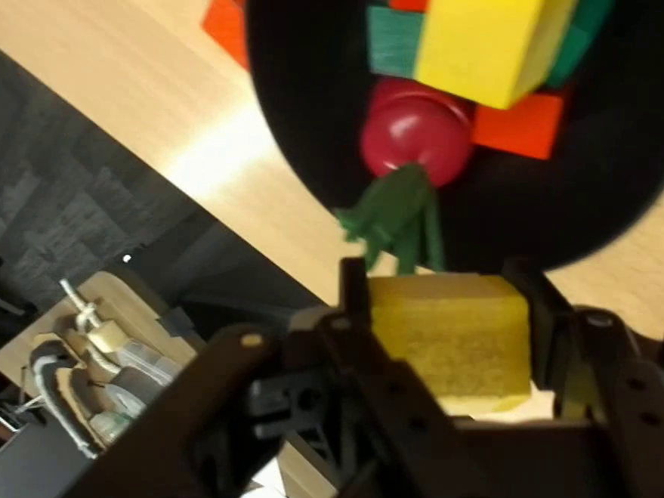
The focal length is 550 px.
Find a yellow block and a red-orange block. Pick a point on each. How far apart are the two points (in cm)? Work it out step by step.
Yellow block: at (489, 38), depth ≈ 17.7 cm
Red-orange block: at (516, 131), depth ≈ 23.0 cm
Gap across the image ≈ 2.9 cm
Depth gap = 23.0 - 17.7 = 5.3 cm
Straight-line distance = sqrt(gap across the image^2 + depth gap^2) = sqrt(2.9^2 + 5.3^2) = 6.0 cm
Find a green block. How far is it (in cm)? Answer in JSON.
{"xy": [395, 25], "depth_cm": 22.9}
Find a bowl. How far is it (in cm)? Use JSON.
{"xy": [539, 210], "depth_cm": 23.1}
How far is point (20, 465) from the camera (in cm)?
189.1
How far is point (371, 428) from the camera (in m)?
0.088
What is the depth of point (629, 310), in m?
0.306
